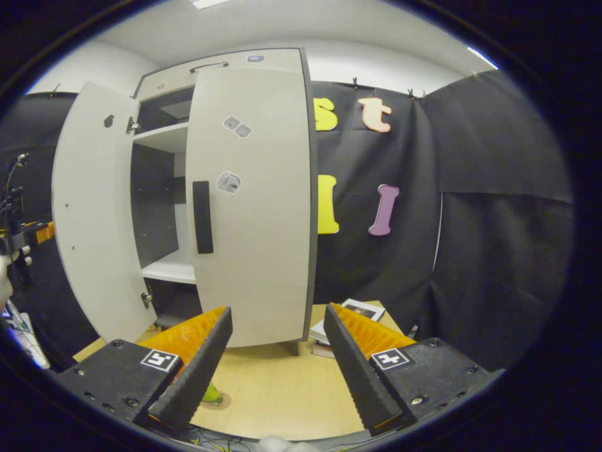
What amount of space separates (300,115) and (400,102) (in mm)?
1015

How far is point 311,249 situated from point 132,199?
1.759 feet

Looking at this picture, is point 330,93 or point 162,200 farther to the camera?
point 330,93

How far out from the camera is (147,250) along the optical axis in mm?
507

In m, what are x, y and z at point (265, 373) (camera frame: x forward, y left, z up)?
(0.444, 0.086, -0.509)

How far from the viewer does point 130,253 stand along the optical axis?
418 millimetres

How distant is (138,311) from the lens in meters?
0.414

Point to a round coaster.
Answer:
(219, 400)

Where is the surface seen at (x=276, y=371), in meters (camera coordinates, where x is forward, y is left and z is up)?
(0.459, 0.053, -0.504)

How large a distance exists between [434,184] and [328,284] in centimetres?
90.1

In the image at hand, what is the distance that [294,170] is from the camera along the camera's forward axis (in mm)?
421

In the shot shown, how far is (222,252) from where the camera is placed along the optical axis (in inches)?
15.76

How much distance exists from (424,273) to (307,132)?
3.669 feet

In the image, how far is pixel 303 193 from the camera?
43.6cm

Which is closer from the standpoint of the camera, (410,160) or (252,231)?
(252,231)

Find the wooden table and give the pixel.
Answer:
[278,390]

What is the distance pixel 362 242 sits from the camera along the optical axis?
1024mm

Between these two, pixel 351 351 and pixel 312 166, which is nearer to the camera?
pixel 351 351

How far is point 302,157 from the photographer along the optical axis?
0.421 meters
